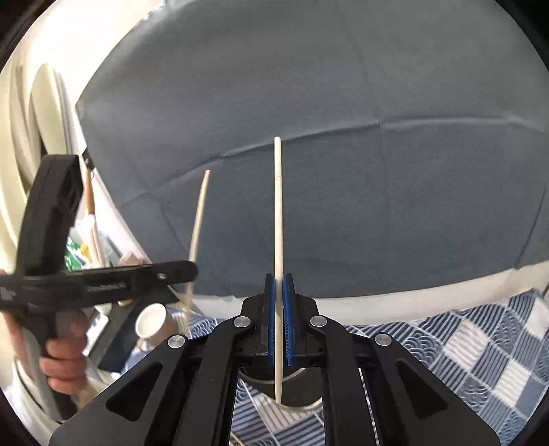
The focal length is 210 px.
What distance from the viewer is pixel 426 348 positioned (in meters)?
0.238

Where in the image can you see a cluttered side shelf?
[82, 250]

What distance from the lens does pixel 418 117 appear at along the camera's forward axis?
6.89 inches

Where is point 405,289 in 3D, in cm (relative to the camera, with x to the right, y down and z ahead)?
(24.7, 11.4, 33.1)

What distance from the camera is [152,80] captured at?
0.743 ft

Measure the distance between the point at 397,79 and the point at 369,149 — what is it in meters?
0.096

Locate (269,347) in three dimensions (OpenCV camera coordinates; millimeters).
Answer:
(-1, 44, 70)

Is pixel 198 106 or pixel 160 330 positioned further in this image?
pixel 160 330

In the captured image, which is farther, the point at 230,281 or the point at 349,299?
the point at 230,281

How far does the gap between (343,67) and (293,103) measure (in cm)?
7.4

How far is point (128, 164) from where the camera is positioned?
0.337m

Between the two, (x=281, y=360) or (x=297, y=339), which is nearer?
(x=297, y=339)

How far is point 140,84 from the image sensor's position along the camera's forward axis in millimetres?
233

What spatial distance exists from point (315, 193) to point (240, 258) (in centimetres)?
19.7

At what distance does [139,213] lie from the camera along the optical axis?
1.358 ft

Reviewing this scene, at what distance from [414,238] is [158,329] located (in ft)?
1.692

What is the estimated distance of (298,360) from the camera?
6.7 cm

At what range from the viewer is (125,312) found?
448 millimetres
